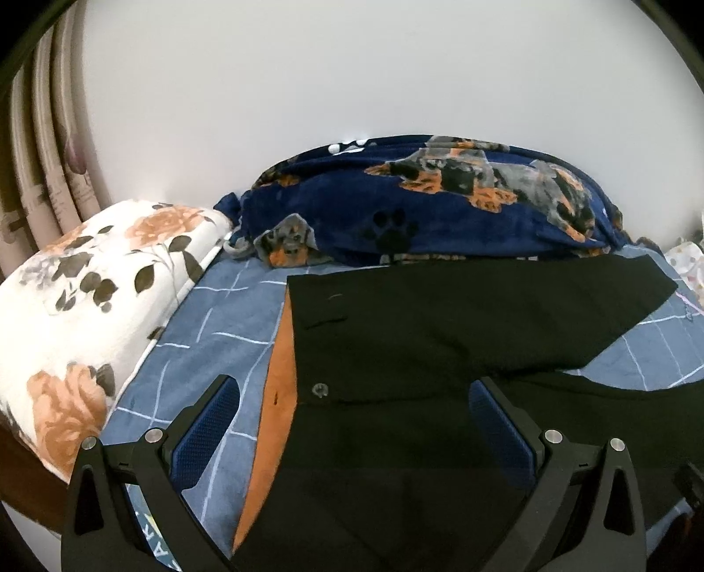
excess range of pixel (x=320, y=298) relative to pixel (x=394, y=406): 3.7 in
pixel (x=200, y=260)/pixel (x=332, y=426) farther from lens: pixel (x=200, y=260)
farther from viewpoint pixel (x=501, y=167) vs pixel (x=293, y=450): pixel (x=501, y=167)
pixel (x=222, y=191) z distance from camera: 20.4 in
